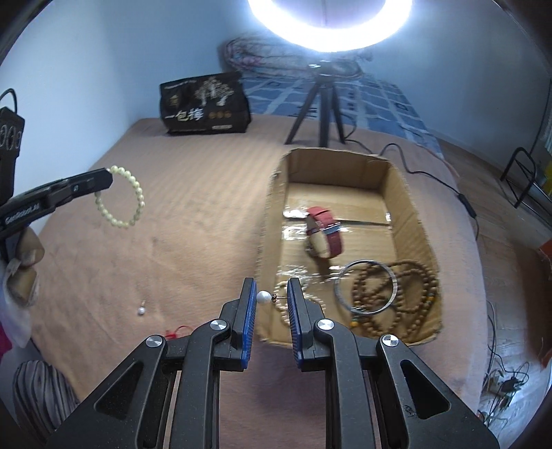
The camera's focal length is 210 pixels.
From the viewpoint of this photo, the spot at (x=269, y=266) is 21.0 centimetres away.
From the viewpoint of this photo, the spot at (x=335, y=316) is 20.2 centimetres away.
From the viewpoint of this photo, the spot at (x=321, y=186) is 32.6 centimetres away.
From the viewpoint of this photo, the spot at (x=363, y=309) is 19.4 centimetres away.
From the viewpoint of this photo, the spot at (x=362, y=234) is 26.6 centimetres away.
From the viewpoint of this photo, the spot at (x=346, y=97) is 68.4 centimetres away.
